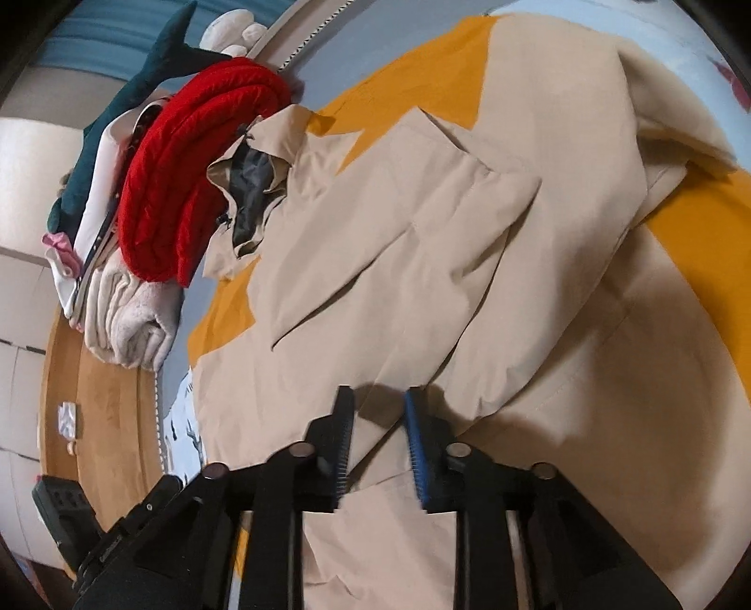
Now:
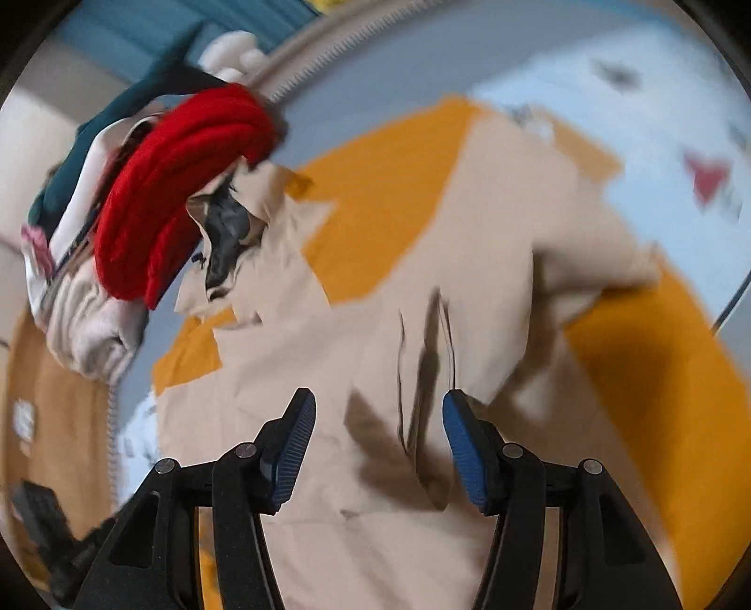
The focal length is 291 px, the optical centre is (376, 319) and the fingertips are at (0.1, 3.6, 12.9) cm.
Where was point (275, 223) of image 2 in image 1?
[299, 162]
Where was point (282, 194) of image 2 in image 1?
[304, 132]
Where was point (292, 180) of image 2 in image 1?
[313, 118]
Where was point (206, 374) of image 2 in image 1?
[239, 334]
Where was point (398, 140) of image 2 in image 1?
[419, 60]
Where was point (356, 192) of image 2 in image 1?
[383, 115]
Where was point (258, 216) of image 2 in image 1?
[279, 155]
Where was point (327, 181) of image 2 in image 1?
[351, 113]
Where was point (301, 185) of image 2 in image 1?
[323, 122]
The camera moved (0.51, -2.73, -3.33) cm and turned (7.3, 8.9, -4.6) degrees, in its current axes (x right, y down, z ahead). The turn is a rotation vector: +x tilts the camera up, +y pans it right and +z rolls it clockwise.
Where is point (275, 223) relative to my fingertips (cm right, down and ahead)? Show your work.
Match in image 1: (299, 162)
Lens distortion: too large to triangulate
Depth ~ 28.3 cm
Right of the camera ~ -10.7 cm
Down from the camera ~ -10.1 cm
Offset = (right, down, depth) - fingertips = (-10.7, -10.1, 28.3) - (0.1, 3.6, 12.9) = (-10.8, -13.7, 15.4) cm
Is that point where the fingertips would close? no
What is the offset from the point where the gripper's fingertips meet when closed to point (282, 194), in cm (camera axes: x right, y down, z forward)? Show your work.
Match in image 1: (304, 132)
Lens distortion: too large to triangulate
Depth ~ 28.1 cm
Right of the camera ~ -10.1 cm
Down from the camera ~ -13.5 cm
Offset = (right, down, depth) - fingertips = (-10.1, -13.5, 28.1) - (0.1, 3.6, 12.9) = (-10.2, -17.1, 15.2) cm
Is that point where the fingertips would close? no
